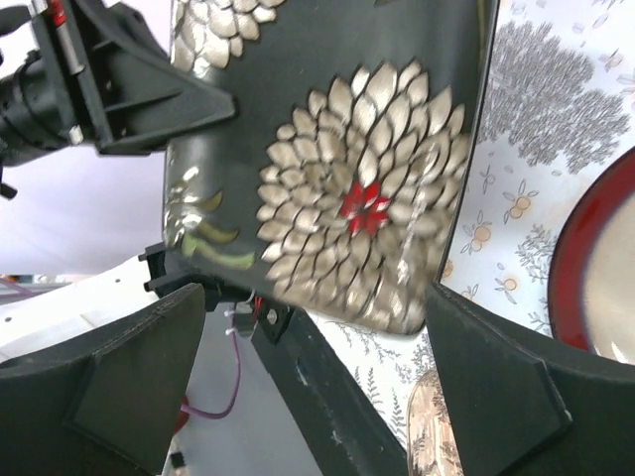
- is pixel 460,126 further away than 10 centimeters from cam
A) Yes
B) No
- A
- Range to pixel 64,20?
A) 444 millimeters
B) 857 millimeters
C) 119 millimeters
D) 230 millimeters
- D
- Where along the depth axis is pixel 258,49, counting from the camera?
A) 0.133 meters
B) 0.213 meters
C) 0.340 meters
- B
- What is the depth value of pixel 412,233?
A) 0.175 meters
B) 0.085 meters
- A
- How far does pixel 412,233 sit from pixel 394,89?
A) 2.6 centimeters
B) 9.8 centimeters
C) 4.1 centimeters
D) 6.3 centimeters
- D
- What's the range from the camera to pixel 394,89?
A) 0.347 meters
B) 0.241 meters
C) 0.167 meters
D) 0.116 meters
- C
